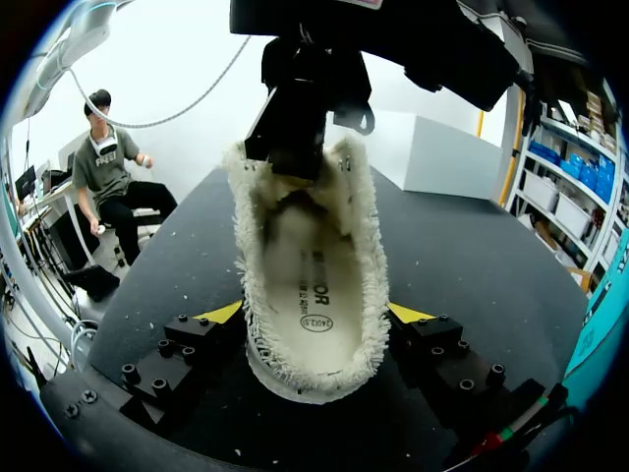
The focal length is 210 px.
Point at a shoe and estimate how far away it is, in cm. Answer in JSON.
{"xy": [317, 343], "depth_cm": 9.1}
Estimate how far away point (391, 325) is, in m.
0.09
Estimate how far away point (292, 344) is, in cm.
8.9
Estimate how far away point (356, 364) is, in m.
0.07
